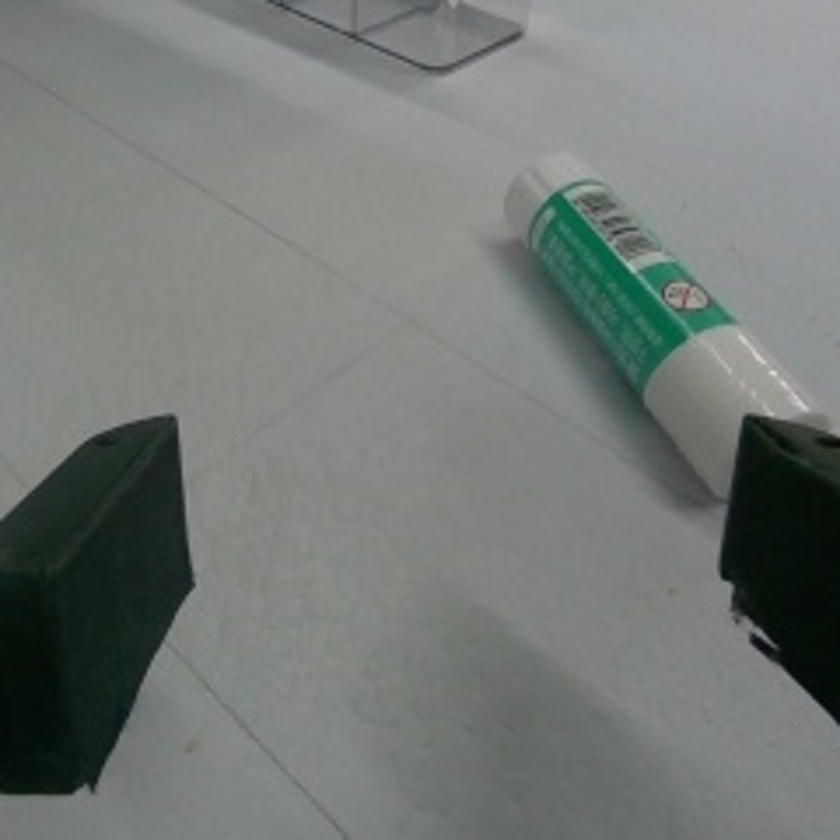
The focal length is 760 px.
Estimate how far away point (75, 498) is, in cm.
7.7
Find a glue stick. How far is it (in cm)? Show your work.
Location: (705, 376)
Edge pixels: (608, 350), (694, 284)
Size in the image = √((694 − 608)² + (350 − 284)²) = 108 px
Real size ≈ 2.3 cm
Distance = focal length × real size ÷ size in the image = 760 × 2.3 ÷ 108 = 16.2 cm
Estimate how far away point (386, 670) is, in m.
0.133
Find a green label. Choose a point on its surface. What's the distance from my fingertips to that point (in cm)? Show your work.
Where the fingertips would meet: at (447, 463), depth ≈ 11.2 cm
Green label: at (642, 306), depth ≈ 16.4 cm
Ahead = object depth − fingertip depth = 16.4 − 11.2 = 5.2 cm
Right of the fingertips ≈ 4.6 cm
Down from the fingertips ≈ -3.1 cm
Distance = √(ahead² + right² + down²) = √(5.2² + 4.6² + (-3.1)²) = 7.6 cm
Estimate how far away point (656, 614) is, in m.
0.141
